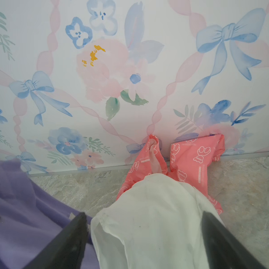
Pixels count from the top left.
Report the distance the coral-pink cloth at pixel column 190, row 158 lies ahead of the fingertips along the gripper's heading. roughly 329 millimetres
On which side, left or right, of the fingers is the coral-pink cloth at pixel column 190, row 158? right
